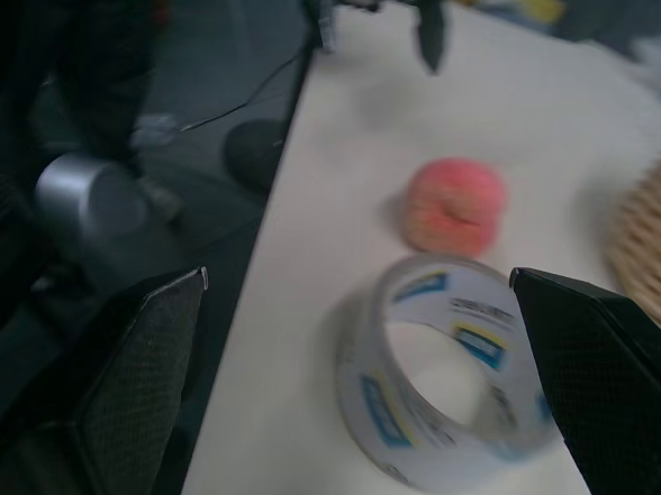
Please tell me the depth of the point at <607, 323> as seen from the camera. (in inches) 2.7 in.
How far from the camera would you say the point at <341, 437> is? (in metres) 0.183 m.
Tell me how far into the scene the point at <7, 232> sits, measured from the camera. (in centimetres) 32.9 cm.
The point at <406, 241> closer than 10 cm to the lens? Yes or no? No.
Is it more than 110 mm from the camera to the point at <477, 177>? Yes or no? Yes.
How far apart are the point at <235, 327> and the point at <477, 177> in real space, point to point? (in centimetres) 14.7 cm.
